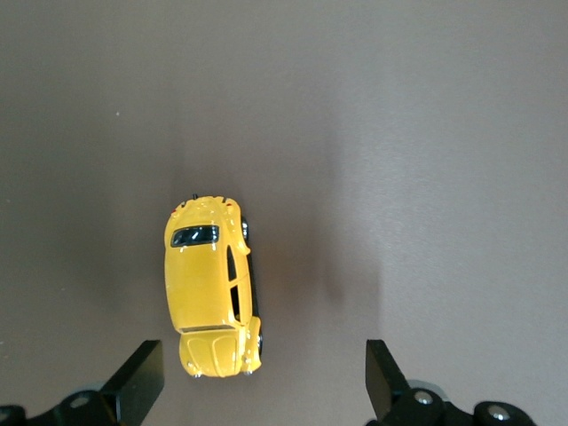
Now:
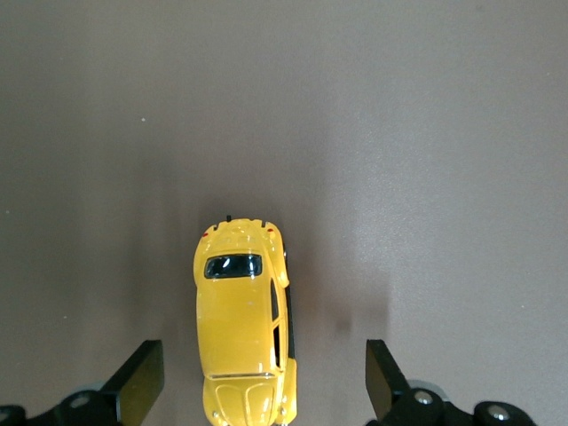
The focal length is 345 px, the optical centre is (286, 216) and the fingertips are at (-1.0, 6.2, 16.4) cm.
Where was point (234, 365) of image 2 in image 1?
[199, 319]
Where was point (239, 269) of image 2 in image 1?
[199, 238]
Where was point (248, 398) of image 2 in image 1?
[214, 349]
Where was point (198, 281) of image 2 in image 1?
[167, 251]
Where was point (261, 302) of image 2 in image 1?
[218, 265]
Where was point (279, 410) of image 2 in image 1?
[242, 359]
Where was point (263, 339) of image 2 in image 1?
[221, 297]
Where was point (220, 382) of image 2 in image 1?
[190, 335]
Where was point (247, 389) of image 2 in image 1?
[213, 341]
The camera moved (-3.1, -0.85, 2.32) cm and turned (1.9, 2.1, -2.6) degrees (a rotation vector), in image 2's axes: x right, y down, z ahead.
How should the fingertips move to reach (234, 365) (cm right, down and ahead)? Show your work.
Match in image 1: (199, 319)
Lens distortion: small
With the camera's turn undone = (199, 319) rotated by (-1.9, -2.1, 2.6) degrees = (179, 328)
Shift in x = 179 − 234 = -55 px
Pixels from centre = 179 − 286 = -107 px
Depth = (focal length × move right − pixels from centre × move ahead) / shift = (345 × (-3.1) − (-107) × 2.32) / (-55) = (-1069.5 − (-248.24)) / (-55) = -821.26 / (-55) = 14.9 cm
Right of the camera = (x − centre x) × depth / focal length = (234 − 286) × 14.9 / 345 = -2.2 cm
Down from the camera = (y − centre y) × depth / focal length = (365 − 216) × 14.9 / 345 = 6.4 cm
Offset = (right, down, depth) − fingertips = (-2.2, 6.4, 14.9) − (-1.0, 6.2, 16.4) = (-1.2, 0.2, -1.5) cm
Between the fingers? yes
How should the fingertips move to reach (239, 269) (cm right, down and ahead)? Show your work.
Match in image 1: (199, 238)
Lens distortion: small
With the camera's turn undone = (199, 238) rotated by (-1.9, -2.1, 2.6) degrees = (184, 245)
Shift in x = 184 − 239 = -55 px
Pixels from centre = 184 − 286 = -102 px
Depth = (focal length × move right − pixels from centre × move ahead) / shift = (345 × (-3.1) − (-102) × 2.32) / (-55) = (-1069.5 − (-236.64)) / (-55) = -832.86 / (-55) = 15.1 cm
Right of the camera = (x − centre x) × depth / focal length = (239 − 286) × 15.1 / 345 = -2.1 cm
Down from the camera = (y − centre y) × depth / focal length = (269 − 216) × 15.1 / 345 = 2.3 cm
Offset = (right, down, depth) − fingertips = (-2.1, 2.3, 15.1) − (-1.0, 6.2, 16.4) = (-1.1, -3.9, -1.3) cm
Between the fingers? no
